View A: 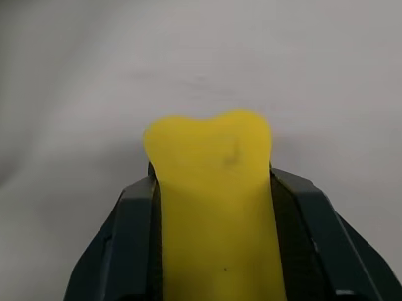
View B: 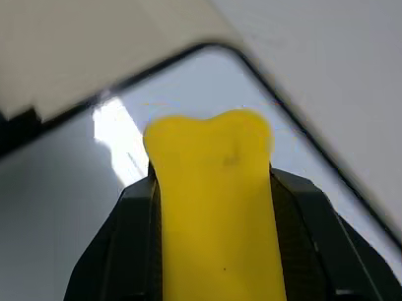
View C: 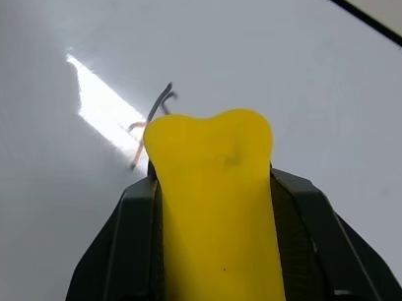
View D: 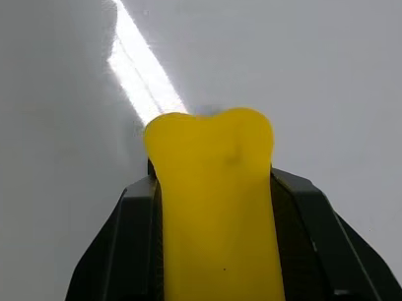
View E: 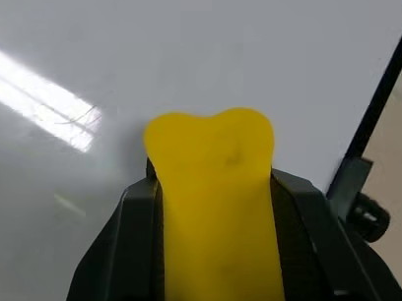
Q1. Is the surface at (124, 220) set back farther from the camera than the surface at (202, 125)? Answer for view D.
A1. No.

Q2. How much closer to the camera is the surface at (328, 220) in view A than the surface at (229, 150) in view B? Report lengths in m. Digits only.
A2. 0.029

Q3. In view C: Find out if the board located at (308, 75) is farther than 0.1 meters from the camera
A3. Yes.

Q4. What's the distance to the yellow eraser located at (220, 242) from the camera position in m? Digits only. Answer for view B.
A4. 0.089

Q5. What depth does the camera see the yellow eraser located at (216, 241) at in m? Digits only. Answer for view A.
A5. 0.087

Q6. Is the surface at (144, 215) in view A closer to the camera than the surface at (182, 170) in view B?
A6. Yes.

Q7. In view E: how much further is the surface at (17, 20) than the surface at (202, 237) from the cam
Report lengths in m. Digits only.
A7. 0.024

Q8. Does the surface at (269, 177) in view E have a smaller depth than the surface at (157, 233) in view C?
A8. No.

